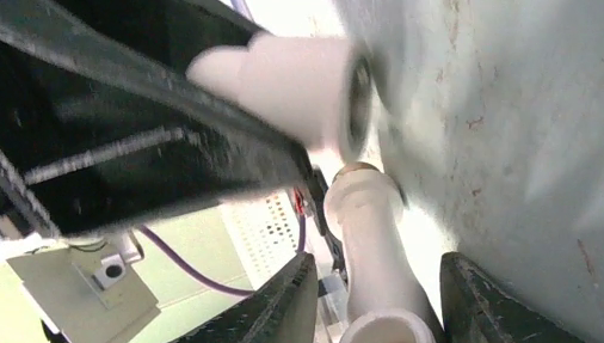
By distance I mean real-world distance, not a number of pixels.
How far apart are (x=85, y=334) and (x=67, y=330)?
4.1cm

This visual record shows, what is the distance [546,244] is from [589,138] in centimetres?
2.8

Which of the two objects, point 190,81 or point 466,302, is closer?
point 466,302

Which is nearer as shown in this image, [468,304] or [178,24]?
[468,304]

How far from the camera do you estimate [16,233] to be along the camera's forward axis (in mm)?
168

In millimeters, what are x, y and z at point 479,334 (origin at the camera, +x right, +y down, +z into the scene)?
(30, 28, 84)

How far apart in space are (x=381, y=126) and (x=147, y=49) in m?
0.08

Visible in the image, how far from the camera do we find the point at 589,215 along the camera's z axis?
0.235 feet

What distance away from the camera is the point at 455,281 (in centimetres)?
11.2

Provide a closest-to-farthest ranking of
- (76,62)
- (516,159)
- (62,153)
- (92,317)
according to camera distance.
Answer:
(516,159) → (76,62) → (62,153) → (92,317)

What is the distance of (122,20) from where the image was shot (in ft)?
0.60

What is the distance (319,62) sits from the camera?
0.14m

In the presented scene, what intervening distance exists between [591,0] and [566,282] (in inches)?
1.97

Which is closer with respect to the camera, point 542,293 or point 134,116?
point 542,293

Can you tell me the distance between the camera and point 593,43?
60 millimetres

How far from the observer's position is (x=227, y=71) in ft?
0.48

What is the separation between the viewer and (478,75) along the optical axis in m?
0.09

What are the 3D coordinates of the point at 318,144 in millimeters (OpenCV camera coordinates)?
(5, -7, 139)

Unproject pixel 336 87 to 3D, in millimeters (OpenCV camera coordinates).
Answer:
(9, -21, 132)

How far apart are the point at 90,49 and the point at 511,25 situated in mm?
105

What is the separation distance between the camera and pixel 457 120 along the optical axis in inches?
4.28

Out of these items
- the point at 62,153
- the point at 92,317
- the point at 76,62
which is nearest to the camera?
the point at 76,62

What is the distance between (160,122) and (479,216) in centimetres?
8.7
